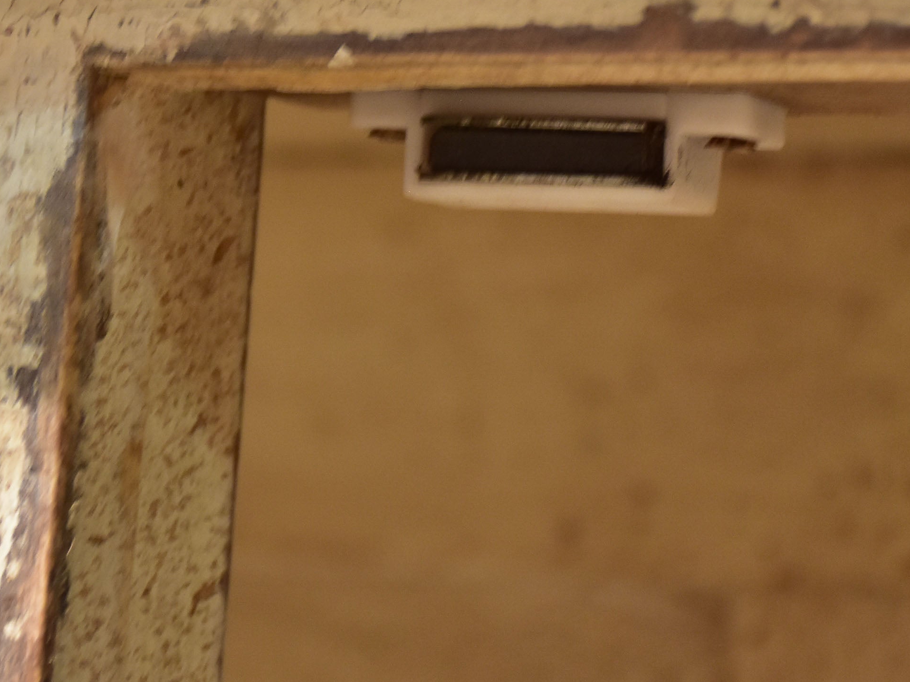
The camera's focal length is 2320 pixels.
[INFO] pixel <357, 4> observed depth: 24 cm
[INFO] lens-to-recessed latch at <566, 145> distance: 25 cm
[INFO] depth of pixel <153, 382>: 25 cm
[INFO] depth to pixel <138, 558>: 25 cm
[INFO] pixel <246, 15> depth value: 24 cm
